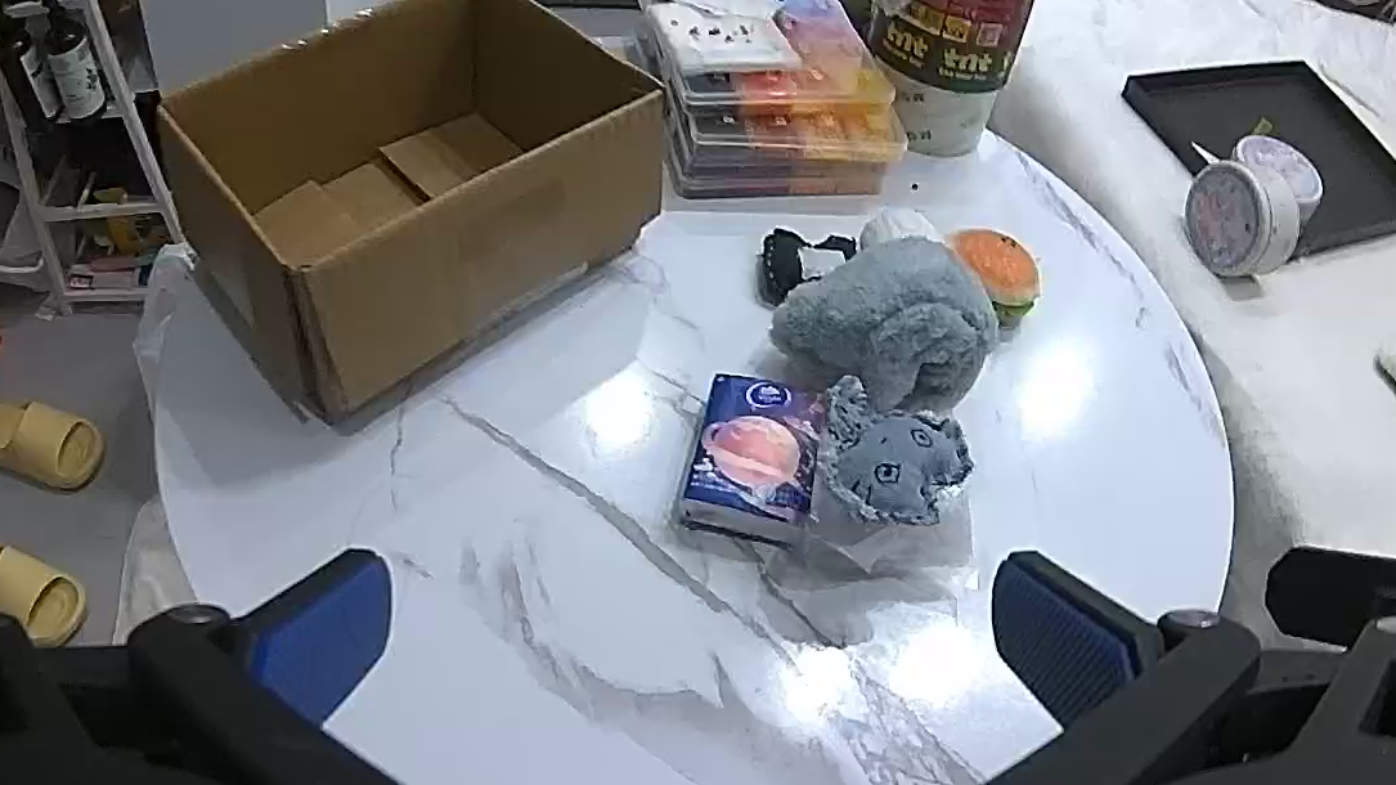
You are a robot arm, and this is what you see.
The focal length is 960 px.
Input: Compared with the grey fluffy plush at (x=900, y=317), is the black tray at (x=1207, y=108) on the right or the left in the picture?
Output: Right.
Input: Which way, closer to the camera or farther from it, must the black tray at (x=1207, y=108) be carried to arrive at the grey fluffy plush?
Output: Closer.
Input: For grasp planning: is the width of the grey fluffy plush less than 180 millimeters? Write 1 for yes and 0 for no.
Output: 1
